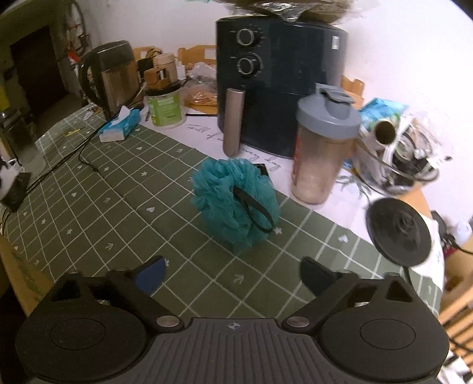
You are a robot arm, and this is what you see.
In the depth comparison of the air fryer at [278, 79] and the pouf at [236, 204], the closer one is the pouf.
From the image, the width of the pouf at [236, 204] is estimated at 0.10 metres.
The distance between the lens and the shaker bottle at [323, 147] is 0.25 metres.
